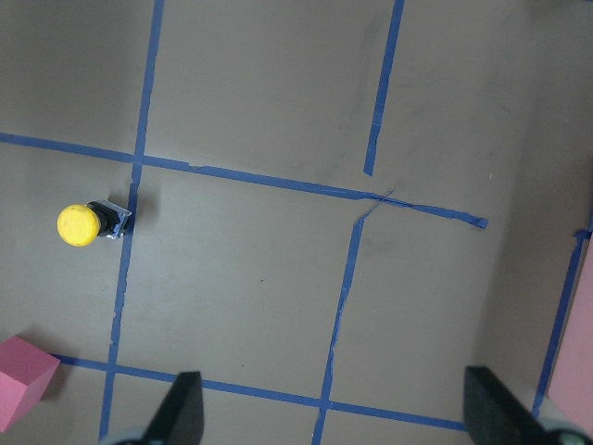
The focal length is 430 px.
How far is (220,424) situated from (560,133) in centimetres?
48.7

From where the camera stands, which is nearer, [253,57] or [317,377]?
[253,57]

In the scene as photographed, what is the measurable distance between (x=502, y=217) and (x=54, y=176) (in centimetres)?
48.2

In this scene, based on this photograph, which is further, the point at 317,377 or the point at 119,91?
the point at 317,377

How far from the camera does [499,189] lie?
0.46 meters

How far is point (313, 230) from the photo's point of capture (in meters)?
0.46

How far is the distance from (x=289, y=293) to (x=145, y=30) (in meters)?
0.31

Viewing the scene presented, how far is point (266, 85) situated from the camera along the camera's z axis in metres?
0.45

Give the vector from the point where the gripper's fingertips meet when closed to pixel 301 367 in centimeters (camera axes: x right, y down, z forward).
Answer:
(-0.8, 10.3, 32.0)

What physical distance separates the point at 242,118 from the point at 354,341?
27.1 cm

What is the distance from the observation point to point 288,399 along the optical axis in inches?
19.08

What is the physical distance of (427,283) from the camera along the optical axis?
0.47 m

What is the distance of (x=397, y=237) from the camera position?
1.517 feet

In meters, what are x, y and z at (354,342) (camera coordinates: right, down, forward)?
(0.063, 0.131, 0.476)

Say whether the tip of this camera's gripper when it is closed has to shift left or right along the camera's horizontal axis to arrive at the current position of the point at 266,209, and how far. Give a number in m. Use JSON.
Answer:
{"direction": "left", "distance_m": 0.046}

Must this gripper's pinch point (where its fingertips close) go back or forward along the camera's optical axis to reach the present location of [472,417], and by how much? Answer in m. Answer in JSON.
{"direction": "back", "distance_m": 0.021}

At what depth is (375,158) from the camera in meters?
0.45

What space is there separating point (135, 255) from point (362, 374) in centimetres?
28.3

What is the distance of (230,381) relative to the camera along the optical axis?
48.4 centimetres

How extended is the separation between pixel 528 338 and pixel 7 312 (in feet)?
1.90

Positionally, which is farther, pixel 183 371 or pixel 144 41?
pixel 183 371

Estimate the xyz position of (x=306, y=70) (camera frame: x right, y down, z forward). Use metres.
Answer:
(0.009, -0.158, 0.444)

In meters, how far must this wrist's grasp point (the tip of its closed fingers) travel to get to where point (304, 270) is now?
0.31

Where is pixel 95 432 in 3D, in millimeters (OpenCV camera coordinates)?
(-232, 240, 493)

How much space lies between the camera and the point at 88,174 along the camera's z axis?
0.46m
